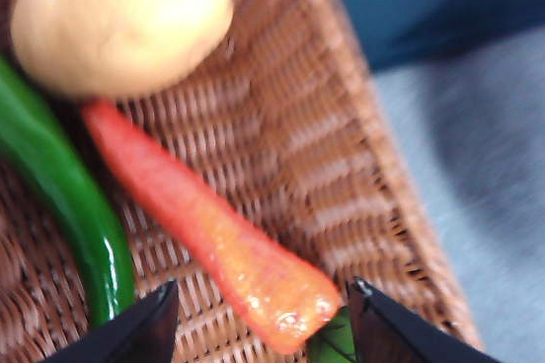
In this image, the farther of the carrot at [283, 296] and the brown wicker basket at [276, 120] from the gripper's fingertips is the brown wicker basket.
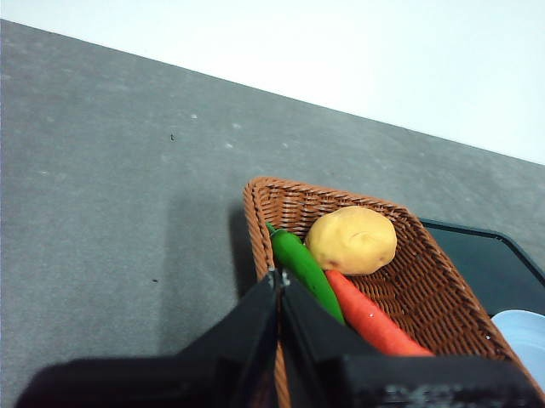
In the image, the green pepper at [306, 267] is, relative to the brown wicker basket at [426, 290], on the left.
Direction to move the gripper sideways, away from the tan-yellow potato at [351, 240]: left.
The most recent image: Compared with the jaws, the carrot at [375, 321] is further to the right in the image.
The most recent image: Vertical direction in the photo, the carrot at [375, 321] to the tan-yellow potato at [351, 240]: up.
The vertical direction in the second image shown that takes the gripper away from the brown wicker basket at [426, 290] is up.
